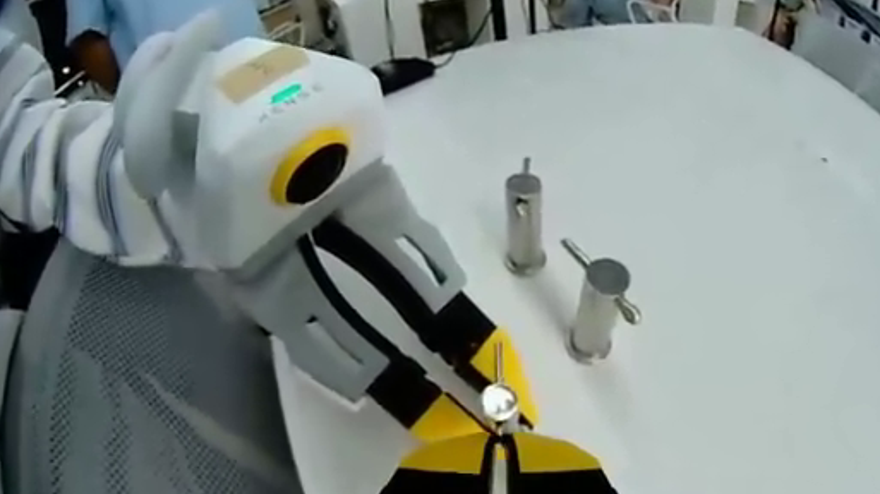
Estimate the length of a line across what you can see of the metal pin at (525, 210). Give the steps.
Physical span: about 7.1 cm
Edge pixels: (525, 158), (525, 275)
Apparent span = 275 - 158 = 117 px
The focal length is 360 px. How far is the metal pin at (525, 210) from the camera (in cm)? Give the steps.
Depth = focal length * physical span / apparent span = 360 * 7.1 / 117 = 21.8 cm
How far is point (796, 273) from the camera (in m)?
0.203
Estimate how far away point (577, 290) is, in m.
0.217
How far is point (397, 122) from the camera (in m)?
0.370
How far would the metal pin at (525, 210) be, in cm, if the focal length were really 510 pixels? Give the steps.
Depth = focal length * physical span / apparent span = 510 * 7.1 / 117 = 30.9 cm
